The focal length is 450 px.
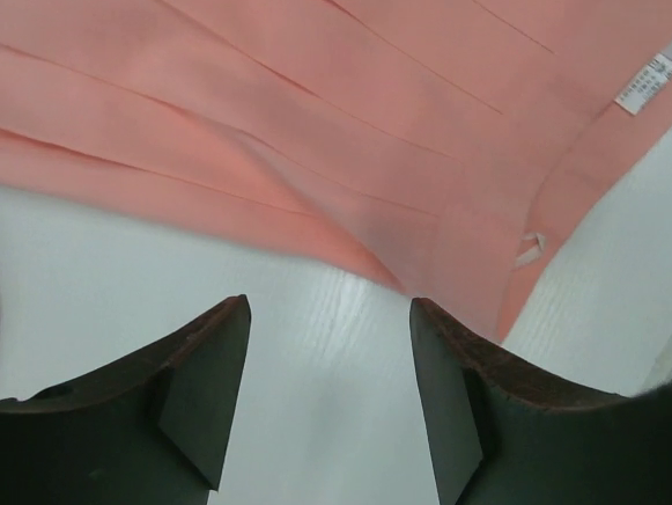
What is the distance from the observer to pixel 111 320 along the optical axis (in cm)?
32.3

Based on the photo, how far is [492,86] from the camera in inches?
9.66

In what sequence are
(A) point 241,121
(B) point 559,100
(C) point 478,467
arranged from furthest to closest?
(A) point 241,121
(B) point 559,100
(C) point 478,467

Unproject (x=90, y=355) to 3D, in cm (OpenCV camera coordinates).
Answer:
(-17.8, 7.4, 33.0)

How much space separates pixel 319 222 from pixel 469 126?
104 mm

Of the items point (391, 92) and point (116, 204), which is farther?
point (116, 204)

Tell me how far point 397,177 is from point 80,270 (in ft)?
0.766

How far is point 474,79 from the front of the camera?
245 mm

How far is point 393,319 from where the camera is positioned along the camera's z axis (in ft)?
0.910

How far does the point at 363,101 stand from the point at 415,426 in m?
0.200

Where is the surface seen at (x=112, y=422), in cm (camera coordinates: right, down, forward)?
(-3.2, 2.4, 6.4)

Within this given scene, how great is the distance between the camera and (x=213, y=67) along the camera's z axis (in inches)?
11.15

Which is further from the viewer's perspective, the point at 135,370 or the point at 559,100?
the point at 559,100

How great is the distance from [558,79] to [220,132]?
0.201 m

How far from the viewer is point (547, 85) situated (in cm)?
24.3

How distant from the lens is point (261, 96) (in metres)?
0.278

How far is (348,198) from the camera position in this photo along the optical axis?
0.275m

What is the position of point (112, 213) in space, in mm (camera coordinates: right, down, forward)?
(-154, -27, 315)

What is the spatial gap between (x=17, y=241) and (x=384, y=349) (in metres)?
0.277

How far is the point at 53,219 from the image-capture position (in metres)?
0.325

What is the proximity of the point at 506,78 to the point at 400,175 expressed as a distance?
7.7 cm

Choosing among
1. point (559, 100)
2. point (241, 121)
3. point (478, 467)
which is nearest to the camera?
point (478, 467)
